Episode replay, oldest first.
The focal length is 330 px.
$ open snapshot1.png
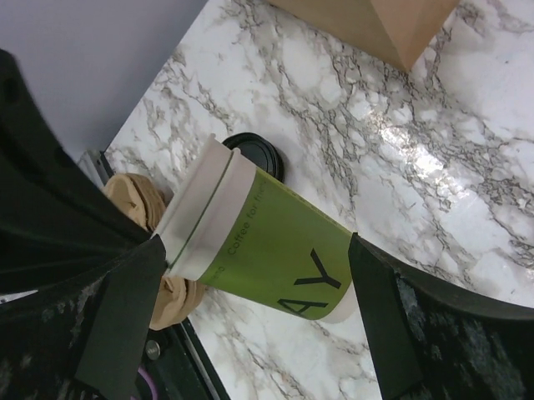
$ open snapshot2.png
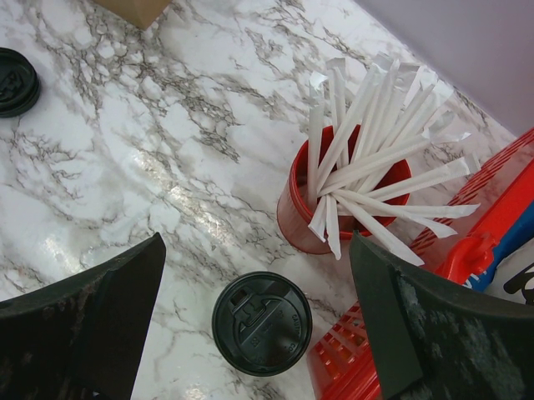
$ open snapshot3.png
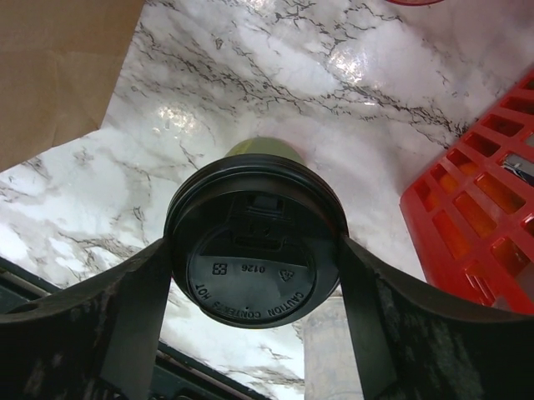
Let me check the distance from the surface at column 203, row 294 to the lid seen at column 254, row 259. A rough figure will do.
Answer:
3 cm
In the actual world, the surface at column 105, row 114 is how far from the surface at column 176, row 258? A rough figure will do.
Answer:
16 cm
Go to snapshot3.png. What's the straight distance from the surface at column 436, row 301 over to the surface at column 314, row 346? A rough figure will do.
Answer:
22 cm
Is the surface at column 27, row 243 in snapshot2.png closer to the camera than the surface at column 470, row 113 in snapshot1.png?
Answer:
No
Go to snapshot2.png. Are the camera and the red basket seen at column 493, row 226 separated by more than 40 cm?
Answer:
No
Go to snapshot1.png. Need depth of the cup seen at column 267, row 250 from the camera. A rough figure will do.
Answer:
18 cm
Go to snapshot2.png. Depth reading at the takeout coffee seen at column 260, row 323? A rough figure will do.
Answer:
29 cm
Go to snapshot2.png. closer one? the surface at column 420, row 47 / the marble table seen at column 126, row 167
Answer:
The marble table seen at column 126, row 167
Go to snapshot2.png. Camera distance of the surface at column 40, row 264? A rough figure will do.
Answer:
39 cm
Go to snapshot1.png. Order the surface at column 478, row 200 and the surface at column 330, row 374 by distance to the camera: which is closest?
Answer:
The surface at column 478, row 200
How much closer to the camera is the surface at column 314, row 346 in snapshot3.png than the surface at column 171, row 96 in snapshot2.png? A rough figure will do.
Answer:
19 cm
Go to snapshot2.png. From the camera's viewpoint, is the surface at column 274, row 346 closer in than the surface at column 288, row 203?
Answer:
Yes
